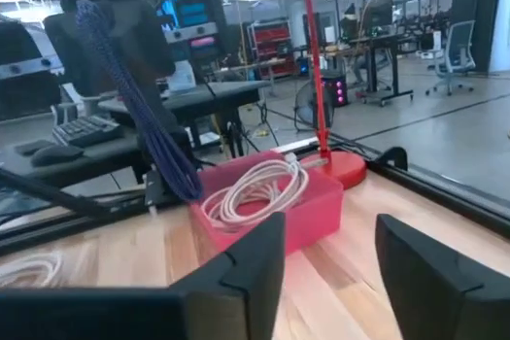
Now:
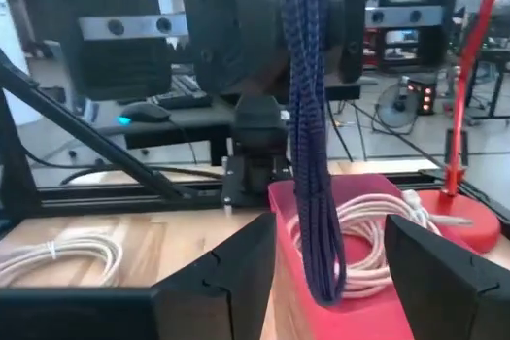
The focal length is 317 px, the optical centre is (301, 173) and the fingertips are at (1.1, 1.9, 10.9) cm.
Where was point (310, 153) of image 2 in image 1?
[134, 107]
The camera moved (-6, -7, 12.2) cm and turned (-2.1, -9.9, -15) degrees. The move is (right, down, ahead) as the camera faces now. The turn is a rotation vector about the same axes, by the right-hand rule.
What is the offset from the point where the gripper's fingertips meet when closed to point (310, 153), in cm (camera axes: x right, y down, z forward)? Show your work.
In image 1: (134, 107)
Lens distortion: small
Corrected for the turn = (134, 107) rotated by (2.1, 9.9, 15) degrees = (219, 68)
Shift in x = 219 - 310 = -91 px
Pixels from centre = 219 - 301 = -82 px
Depth = (focal length * move right - pixels from centre * move ahead) / shift = (317 * (-6) - (-82) * 12.2) / (-91) = (-1902 - (-1000.4)) / (-91) = -901.6 / (-91) = 9.9 cm
Right of the camera = (x - centre x) * depth / focal length = (310 - 301) * 9.9 / 317 = 0.3 cm
Down from the camera = (y - centre y) * depth / focal length = (153 - 173) * 9.9 / 317 = -0.6 cm
From the fingertips = (right, down, depth) - fingertips = (0.3, -0.6, 9.9) - (1.1, 1.9, 10.9) = (-0.8, -2.5, -1.0) cm
Between the fingers? no
